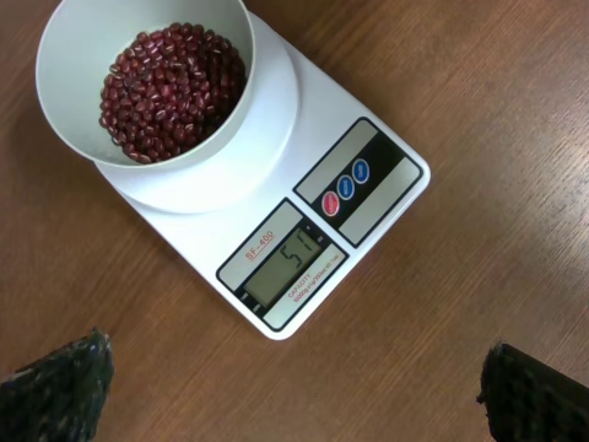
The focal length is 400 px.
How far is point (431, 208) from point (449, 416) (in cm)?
13.4

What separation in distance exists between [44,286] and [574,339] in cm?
36.2

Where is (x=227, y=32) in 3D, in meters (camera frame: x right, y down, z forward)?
(-0.039, -0.109, 0.232)

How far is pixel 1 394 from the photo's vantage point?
0.066m

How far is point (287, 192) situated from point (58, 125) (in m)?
0.132

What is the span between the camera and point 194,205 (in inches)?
9.70

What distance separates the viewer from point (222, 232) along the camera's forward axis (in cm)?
25.6

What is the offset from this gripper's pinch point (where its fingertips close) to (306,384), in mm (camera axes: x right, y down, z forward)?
(6, 73, 165)

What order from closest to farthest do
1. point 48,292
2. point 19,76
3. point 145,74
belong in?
point 145,74, point 48,292, point 19,76

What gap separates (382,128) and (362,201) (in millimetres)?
50

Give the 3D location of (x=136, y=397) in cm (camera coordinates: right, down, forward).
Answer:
(-10.6, 11.9, 27.0)

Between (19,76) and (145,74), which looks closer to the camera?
(145,74)

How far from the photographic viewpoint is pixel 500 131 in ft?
0.889

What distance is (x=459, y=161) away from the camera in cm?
27.1

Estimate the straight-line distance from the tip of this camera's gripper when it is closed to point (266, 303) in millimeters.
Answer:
159

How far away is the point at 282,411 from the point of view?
0.849 ft

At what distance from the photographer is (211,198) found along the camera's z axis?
245 millimetres

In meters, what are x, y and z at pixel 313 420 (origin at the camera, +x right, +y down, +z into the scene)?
(0.012, 0.129, 0.256)

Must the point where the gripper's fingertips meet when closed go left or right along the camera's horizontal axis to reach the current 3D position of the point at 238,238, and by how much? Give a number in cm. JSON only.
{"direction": "left", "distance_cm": 3.7}

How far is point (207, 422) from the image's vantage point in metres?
0.262

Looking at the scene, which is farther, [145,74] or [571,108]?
[571,108]

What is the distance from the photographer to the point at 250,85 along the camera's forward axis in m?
0.210

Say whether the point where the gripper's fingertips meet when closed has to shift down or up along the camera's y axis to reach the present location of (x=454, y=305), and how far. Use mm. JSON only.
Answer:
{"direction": "down", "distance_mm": 21}

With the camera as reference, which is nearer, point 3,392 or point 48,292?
point 3,392

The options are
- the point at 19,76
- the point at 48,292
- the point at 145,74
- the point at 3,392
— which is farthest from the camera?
the point at 19,76

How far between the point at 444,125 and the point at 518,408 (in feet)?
0.745

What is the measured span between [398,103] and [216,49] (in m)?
0.129
